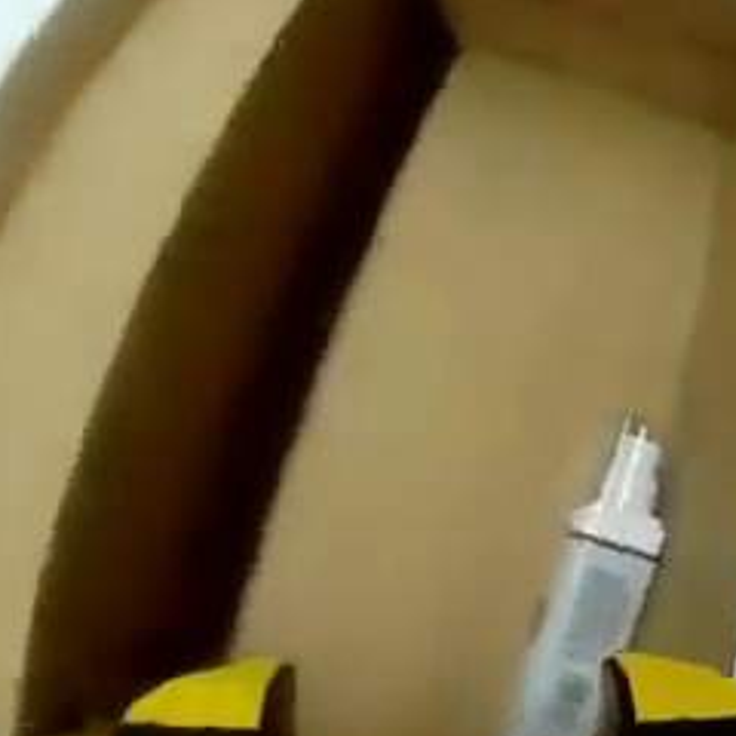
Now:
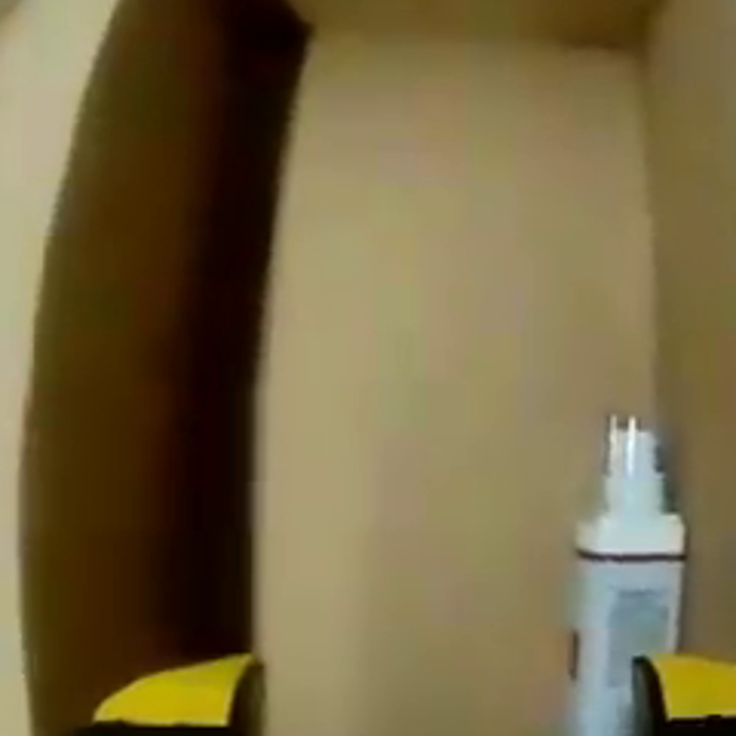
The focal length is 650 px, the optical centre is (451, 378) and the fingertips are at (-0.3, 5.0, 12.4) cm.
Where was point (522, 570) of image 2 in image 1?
[515, 537]
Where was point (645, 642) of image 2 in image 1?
[606, 625]
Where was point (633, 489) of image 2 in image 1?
[629, 488]
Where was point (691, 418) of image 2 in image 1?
[693, 442]
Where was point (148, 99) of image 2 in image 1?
[314, 74]
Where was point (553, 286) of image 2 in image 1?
[605, 308]
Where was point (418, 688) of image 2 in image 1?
[395, 614]
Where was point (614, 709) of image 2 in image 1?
[559, 678]
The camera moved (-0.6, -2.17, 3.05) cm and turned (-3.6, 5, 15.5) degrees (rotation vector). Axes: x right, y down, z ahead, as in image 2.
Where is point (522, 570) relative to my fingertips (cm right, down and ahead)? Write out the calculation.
Same point in image 1: (515, 537)
Lens distortion: small
With the camera's turn undone = (515, 537) rotated by (3.6, -5, -15.5) degrees = (492, 479)
Parallax in y = 479 - 570 = -91 px
Pixels from centre = 479 - 378 = 101 px
Depth = (focal length · move down - pixels from centre · move ahead) / parallax = (650 · (-2.17) - 101 · 3.05) / (-91) = (-1410.5 - 308.05) / (-91) = -1718.55 / (-91) = 18.9 cm
Right of the camera ≈ 2.2 cm
Down from the camera ≈ 5.8 cm
Offset = (right, down, depth) - fingertips = (2.2, 5.8, 18.9) - (-0.3, 5.0, 12.4) = (2.5, 0.8, 6.5) cm
If I closed now, would that point be between the fingertips? no
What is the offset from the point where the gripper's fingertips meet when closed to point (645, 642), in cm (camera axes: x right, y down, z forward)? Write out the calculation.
Same point in image 1: (606, 625)
Lens distortion: too large to triangulate
Depth by eye ≈ 15.9 cm
Right of the camera ≈ 5.2 cm
Down from the camera ≈ 7.1 cm
Offset = (right, down, depth) - fingertips = (5.2, 7.1, 15.9) - (-0.3, 5.0, 12.4) = (5.5, 2.1, 3.5) cm
If I closed now, would that point be between the fingertips? no
